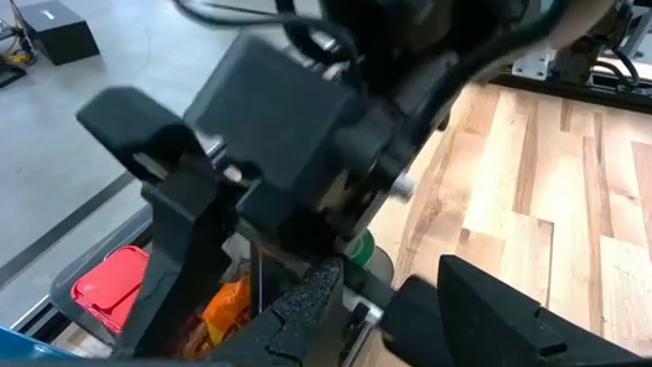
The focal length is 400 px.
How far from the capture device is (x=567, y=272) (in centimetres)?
34.9

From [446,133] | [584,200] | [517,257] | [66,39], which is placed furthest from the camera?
[66,39]

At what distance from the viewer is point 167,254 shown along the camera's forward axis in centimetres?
15.7

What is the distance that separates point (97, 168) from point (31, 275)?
24.53 inches

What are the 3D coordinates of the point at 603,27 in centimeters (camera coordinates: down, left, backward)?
(-20.3, -36.1, -50.4)

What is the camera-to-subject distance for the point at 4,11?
10.503ft

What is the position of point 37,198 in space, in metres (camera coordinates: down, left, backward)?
(0.071, 1.263, -1.845)

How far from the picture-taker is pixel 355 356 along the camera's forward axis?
0.242m

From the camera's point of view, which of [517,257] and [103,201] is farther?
[103,201]

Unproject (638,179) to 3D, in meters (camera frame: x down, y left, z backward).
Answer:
(-0.006, -0.367, -0.443)

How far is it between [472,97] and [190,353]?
512 millimetres

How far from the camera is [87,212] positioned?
1.759 metres

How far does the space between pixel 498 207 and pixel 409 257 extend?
0.123 meters

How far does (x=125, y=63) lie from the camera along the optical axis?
9.192 feet

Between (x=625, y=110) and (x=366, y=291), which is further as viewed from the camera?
(x=625, y=110)

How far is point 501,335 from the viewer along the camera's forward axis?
0.218 ft

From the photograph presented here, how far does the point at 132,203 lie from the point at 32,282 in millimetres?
451

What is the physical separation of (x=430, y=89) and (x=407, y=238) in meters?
0.254

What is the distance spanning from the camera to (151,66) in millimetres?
2774

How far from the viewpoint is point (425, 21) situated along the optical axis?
0.469ft

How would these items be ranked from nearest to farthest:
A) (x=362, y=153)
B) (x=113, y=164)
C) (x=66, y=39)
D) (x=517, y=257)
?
(x=362, y=153), (x=517, y=257), (x=113, y=164), (x=66, y=39)

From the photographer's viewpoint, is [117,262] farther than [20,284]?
No

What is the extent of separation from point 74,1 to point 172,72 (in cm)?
179.8
